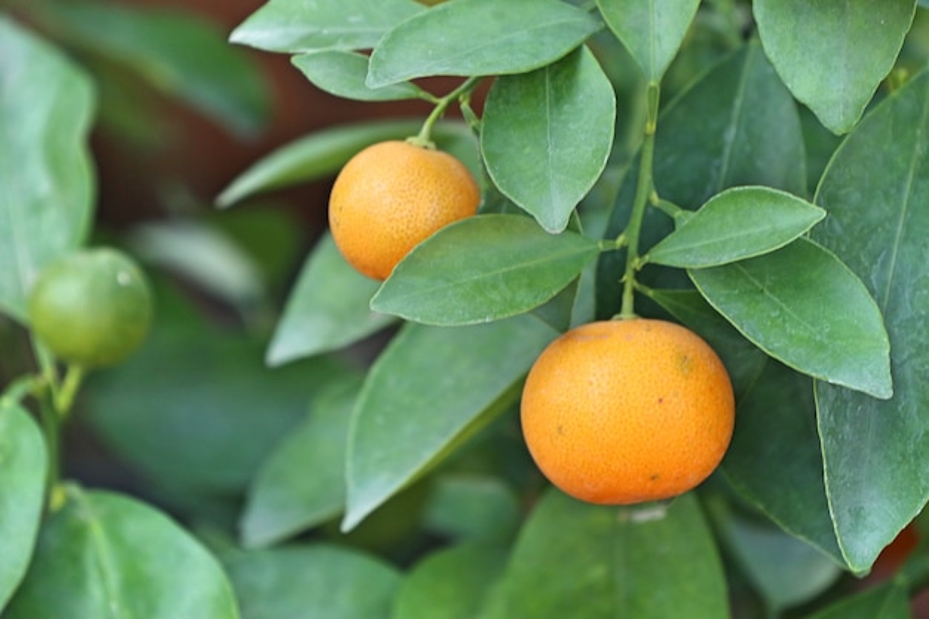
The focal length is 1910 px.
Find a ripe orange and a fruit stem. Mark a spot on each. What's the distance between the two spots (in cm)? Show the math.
Ripe orange: pixel (628, 411), depth ≈ 34.4 cm
Fruit stem: pixel (641, 201), depth ≈ 37.5 cm
Difference in the image plane ≈ 4.0 cm
Depth difference = 37.5 - 34.4 = 3.1 cm
Total distance = √(difference in the image plane² + depth difference²) = √(4.0² + 3.1²) = 5.1 cm
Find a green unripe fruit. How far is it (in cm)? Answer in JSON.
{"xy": [91, 308], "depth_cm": 47.8}
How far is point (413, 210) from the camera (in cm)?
35.9
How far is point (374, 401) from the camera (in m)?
0.433
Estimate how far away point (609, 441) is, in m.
0.344
